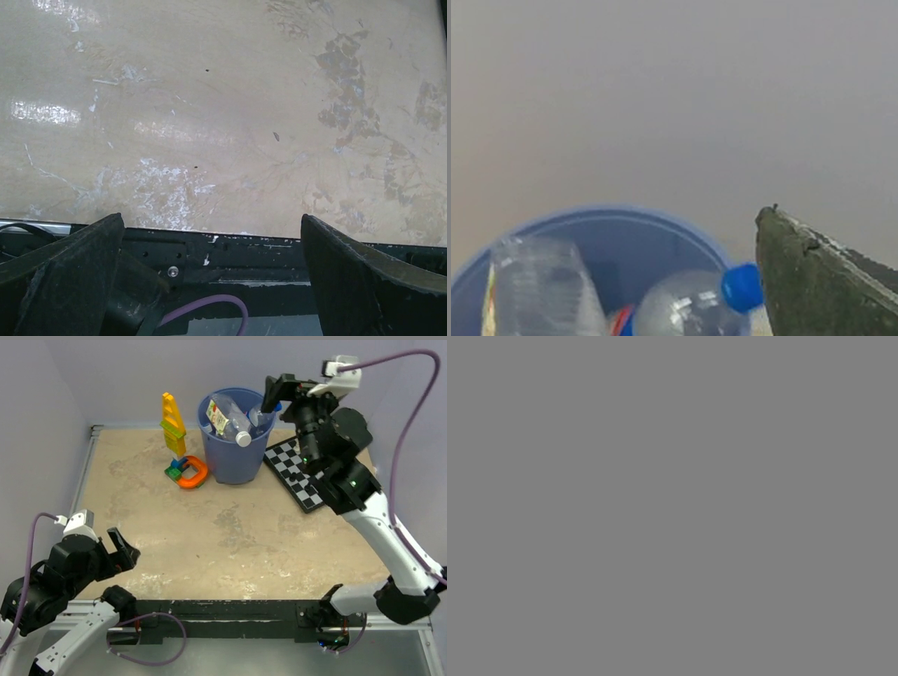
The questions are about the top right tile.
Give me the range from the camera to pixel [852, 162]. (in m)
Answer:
Close to 0.663 m.
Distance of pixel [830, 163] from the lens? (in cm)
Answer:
66.7 cm from the camera.
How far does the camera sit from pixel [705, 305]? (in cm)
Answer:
About 48.2 cm from the camera.
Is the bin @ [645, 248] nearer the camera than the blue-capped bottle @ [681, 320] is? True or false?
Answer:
False
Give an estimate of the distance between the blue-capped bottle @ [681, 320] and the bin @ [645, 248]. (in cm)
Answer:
Roughly 11.2 cm.
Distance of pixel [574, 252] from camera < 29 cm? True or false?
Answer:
False
